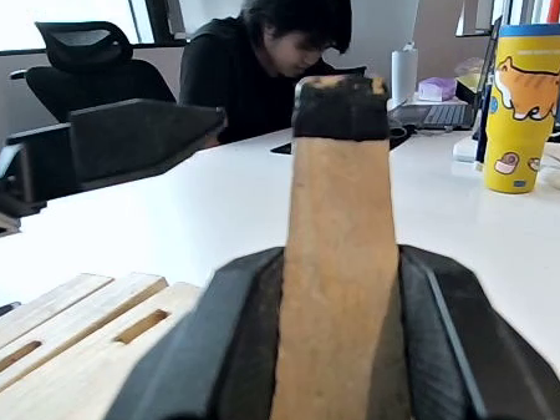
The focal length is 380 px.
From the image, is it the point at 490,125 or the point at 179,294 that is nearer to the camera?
the point at 179,294

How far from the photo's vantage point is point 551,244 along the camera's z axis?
1.145ft

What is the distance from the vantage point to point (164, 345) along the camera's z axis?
6.4 centimetres

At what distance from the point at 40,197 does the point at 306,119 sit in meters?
0.117

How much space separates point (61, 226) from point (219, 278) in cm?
51.7

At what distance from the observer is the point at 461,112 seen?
40.80 inches

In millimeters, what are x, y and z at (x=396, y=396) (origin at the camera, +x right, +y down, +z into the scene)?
(24, 39, 74)

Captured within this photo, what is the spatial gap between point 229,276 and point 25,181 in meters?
0.126

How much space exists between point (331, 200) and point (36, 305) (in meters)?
0.307

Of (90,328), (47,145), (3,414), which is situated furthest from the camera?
(90,328)

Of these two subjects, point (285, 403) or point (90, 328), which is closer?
point (285, 403)

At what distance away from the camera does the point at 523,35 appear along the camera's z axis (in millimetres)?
427

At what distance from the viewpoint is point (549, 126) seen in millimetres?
451

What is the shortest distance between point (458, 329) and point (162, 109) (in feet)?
0.422

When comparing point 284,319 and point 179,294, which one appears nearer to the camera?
point 284,319

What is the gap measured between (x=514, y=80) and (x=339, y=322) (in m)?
0.487

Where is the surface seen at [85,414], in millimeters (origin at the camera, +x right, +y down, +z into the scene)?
(-99, 105, 200)

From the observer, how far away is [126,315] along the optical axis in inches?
10.75

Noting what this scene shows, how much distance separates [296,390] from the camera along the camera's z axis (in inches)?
3.05

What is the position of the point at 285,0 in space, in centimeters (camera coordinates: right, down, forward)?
(1.7, -45.7, 88.6)

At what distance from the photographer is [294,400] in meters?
0.077

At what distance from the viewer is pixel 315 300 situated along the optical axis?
8.5cm

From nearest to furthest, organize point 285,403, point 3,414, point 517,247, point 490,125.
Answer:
point 285,403 < point 3,414 < point 517,247 < point 490,125
